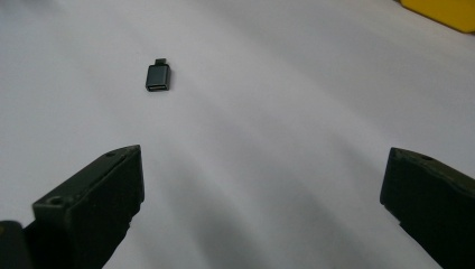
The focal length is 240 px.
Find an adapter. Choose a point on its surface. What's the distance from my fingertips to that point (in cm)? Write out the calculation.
Where the fingertips would meet: at (256, 153), depth ≈ 11.2 cm
Adapter: at (157, 76), depth ≈ 16.2 cm
Forward = object depth - fingertip depth = 16.2 - 11.2 = 5.0 cm
Right of the fingertips ≈ -6.2 cm
Down from the fingertips ≈ -4.7 cm
Distance = √(forward² + right² + down²) = √(5.0² + (-6.2)² + (-4.7)²) = 9.2 cm
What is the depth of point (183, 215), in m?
0.124
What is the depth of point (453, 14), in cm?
17.6
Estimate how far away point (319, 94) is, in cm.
15.7
